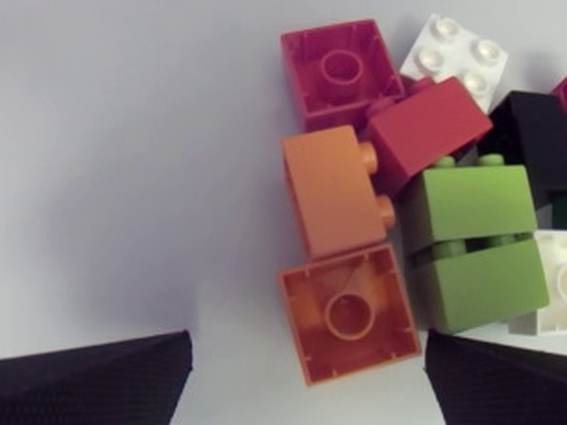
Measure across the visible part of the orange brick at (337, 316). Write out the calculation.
Real size ≈ 3.1 cm
Edges: (292, 329), (404, 297)
Apparent size = √((404 − 292)² + (329 − 297)²) = 116 px
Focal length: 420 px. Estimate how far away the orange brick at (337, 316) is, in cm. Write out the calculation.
Distance = focal length × real size ÷ apparent size = 420 × 3.1 ÷ 116 = 11.2 cm
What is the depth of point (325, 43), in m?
0.127
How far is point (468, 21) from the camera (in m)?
0.152
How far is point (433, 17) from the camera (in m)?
0.131
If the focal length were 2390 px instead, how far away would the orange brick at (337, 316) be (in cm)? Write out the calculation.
Distance = focal length × real size ÷ apparent size = 2390 × 3.1 ÷ 116 = 63.9 cm
